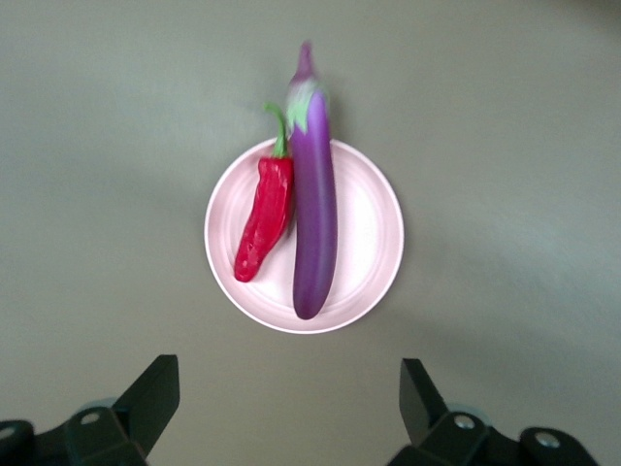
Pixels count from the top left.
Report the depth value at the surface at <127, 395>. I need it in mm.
117mm
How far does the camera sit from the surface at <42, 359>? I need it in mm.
445mm
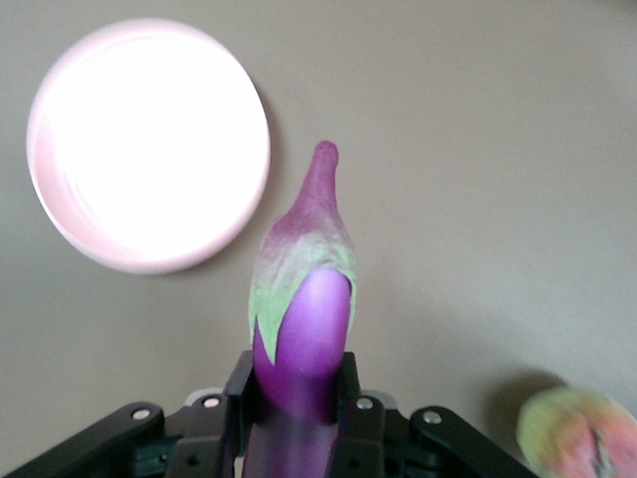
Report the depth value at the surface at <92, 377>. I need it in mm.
330mm
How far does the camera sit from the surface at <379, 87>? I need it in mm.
327mm
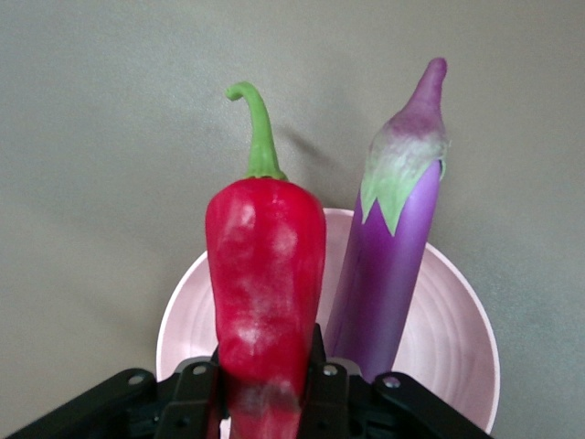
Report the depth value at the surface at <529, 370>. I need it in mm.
219mm
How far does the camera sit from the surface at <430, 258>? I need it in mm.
193mm
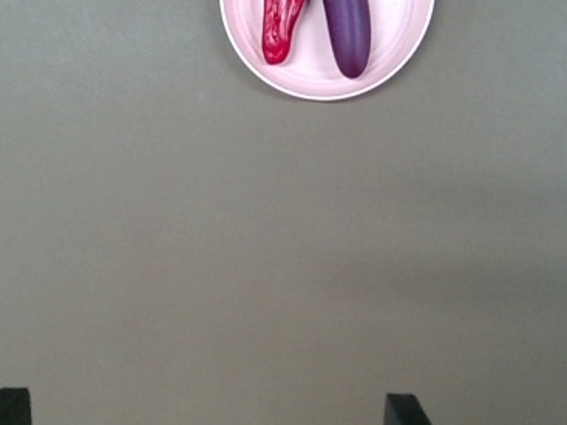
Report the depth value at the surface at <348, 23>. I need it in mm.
540mm
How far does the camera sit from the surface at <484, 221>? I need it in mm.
616mm
